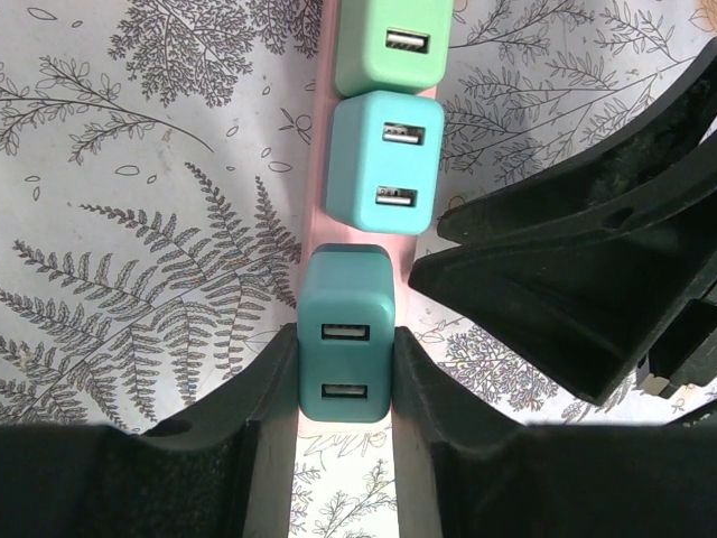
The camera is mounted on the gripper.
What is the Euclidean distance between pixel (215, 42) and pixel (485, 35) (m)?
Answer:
0.116 m
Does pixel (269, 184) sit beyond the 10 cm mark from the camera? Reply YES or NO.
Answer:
YES
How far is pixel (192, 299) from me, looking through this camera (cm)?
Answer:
20.5 cm
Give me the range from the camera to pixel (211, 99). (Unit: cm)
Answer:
19.0 cm
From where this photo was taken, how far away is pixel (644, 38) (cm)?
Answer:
23.5 cm
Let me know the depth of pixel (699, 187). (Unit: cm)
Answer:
12.0 cm
